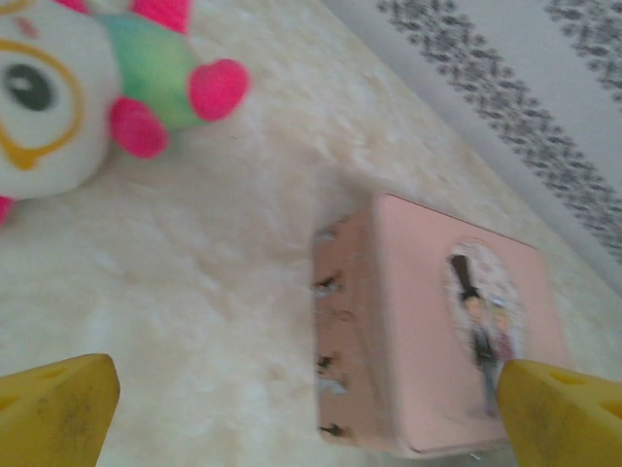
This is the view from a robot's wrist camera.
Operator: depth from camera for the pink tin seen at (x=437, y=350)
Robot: 262 mm
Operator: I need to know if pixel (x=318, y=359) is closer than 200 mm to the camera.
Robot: No
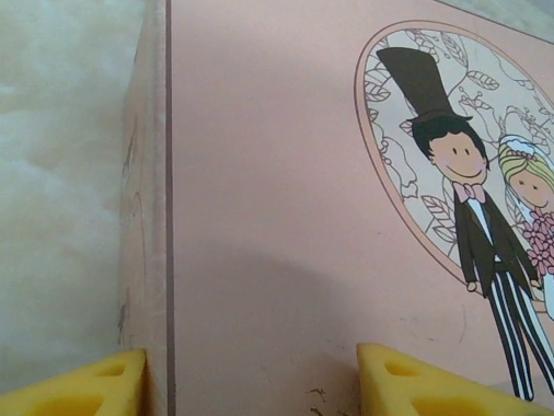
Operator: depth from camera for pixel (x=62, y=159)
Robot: 173 mm
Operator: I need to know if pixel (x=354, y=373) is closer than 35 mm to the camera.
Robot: No
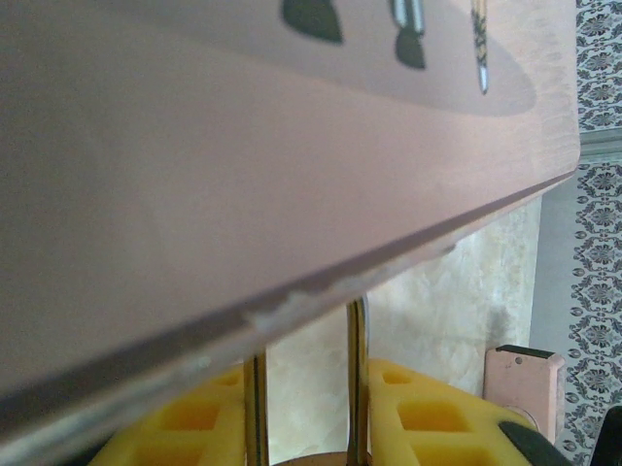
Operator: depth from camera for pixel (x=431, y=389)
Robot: 73 mm
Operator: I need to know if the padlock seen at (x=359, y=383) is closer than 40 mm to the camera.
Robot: No
